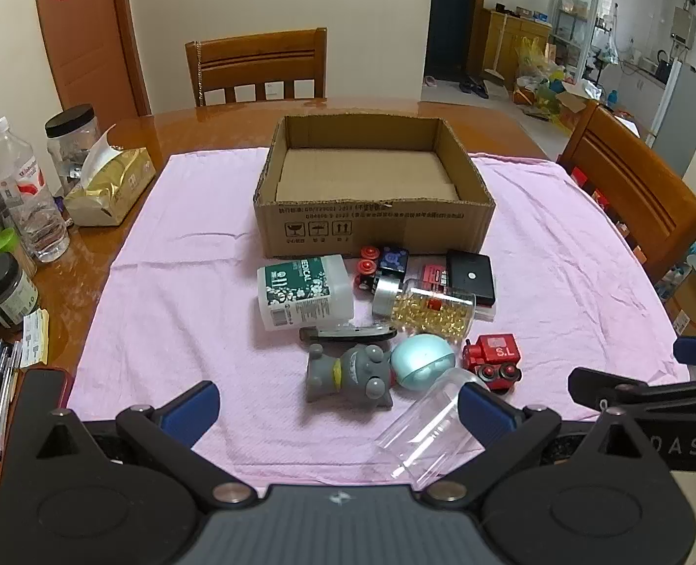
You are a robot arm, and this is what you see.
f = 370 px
| the spot at pixel 236,69 depth from viewpoint | 84.8cm |
| the spot at pixel 410,457 camera depth | 26.1cm |
| less depth (the spot at pixel 146,100 vs the spot at pixel 537,226) | the spot at pixel 537,226 |
